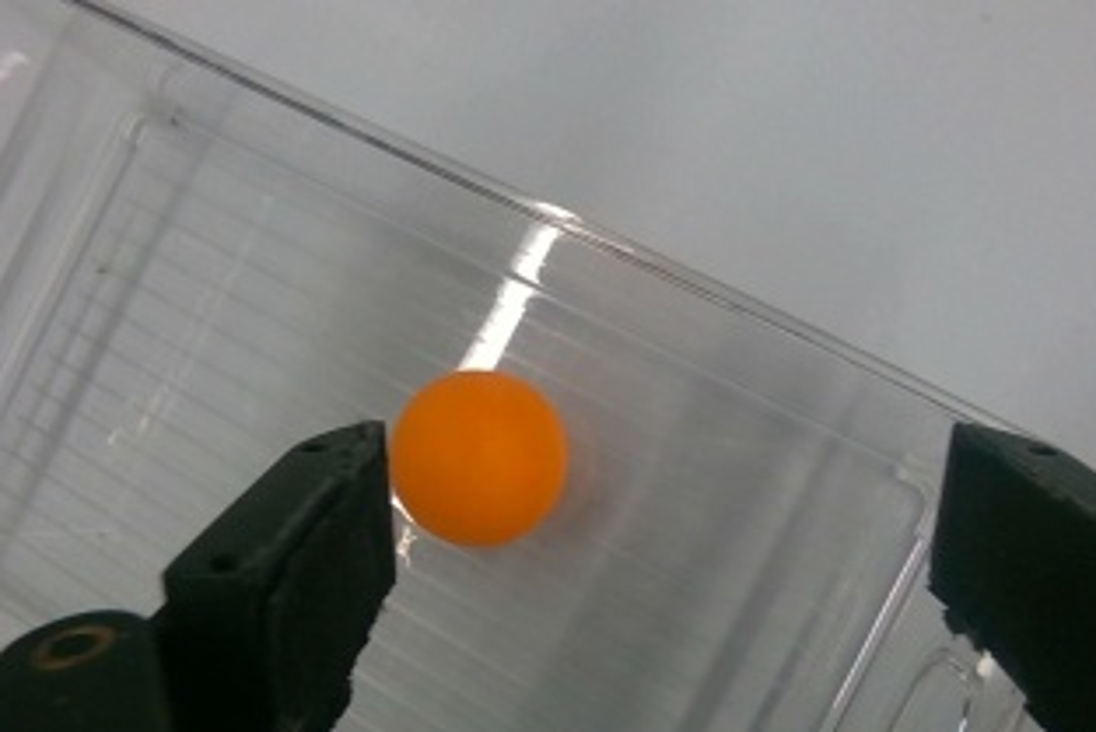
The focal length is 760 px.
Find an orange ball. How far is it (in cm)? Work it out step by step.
Location: (477, 453)
Edge pixels: (477, 373), (477, 544)
Size in pixels = 544 - 373 = 171 px
Physical size ≈ 3.9 cm
Depth = focal length · physical size / size in pixels = 760 · 3.9 / 171 = 17.3 cm
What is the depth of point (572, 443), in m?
0.199
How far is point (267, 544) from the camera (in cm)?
7.0
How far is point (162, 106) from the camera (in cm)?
22.9
